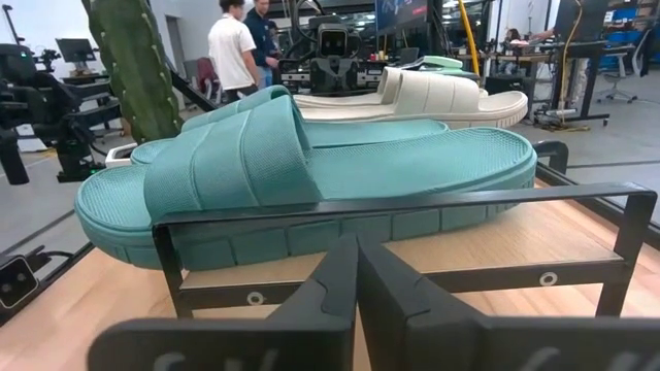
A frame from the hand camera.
Prompt: I need the actual distance from the spot at column 167, row 108 to the spot at column 563, row 112, not the on-screen one. Answer in feet. Tell me briefly.
Response: 17.3 feet or so.

Prompt: Guess how far the spot at column 520, row 34 is from the lens. Answer in feet. Tell me briefly.
Response: Roughly 16.1 feet from the viewpoint.

Prompt: Can you tell if the spot at column 563, row 112 is closer to the camera than the spot at column 167, row 108? (yes/no)
Response: no

Prompt: Which is the more distant of the spot at column 286, row 200 and the spot at column 562, row 35? Answer in a sentence.
Response: I'd go with the spot at column 562, row 35.

